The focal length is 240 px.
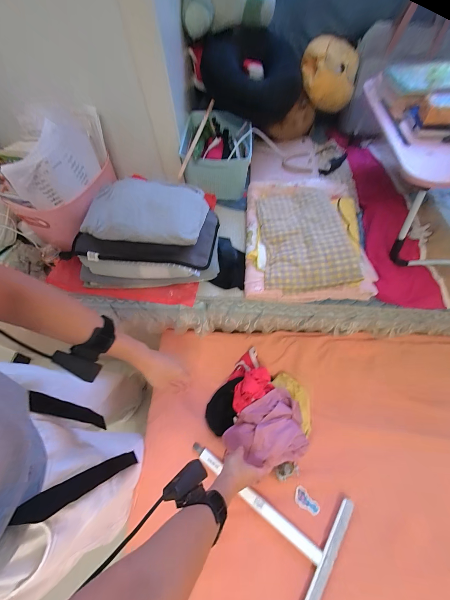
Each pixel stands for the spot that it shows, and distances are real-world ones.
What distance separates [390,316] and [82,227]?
0.91m

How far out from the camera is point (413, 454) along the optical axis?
61.3cm

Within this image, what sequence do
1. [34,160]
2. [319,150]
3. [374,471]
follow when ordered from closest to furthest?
[34,160] < [374,471] < [319,150]

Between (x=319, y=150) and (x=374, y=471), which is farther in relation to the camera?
(x=319, y=150)

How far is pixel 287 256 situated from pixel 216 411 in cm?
47.8

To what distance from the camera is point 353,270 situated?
0.59 metres

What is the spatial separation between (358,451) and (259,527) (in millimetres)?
314

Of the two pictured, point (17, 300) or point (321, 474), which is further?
point (321, 474)

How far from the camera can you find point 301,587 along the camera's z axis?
505mm

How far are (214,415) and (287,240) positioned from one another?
0.54 metres

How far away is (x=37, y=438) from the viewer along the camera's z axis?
317 mm

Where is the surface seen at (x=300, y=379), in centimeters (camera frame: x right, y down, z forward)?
(23.3, 24.6, 73.1)

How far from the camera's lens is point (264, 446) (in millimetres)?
564

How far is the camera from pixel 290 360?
29.84 inches

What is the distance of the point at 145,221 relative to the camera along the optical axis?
609 mm

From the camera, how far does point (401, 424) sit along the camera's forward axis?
65.6 cm

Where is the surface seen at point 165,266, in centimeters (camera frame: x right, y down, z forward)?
(-15.6, -8.9, 61.9)

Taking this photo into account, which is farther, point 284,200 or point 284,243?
point 284,200

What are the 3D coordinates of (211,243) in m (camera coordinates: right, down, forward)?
(-0.037, -0.154, 0.639)

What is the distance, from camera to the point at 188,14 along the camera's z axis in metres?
0.80

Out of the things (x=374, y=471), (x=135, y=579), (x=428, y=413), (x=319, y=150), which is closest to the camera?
(x=135, y=579)

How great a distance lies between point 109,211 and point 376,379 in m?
0.92

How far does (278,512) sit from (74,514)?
0.46 metres
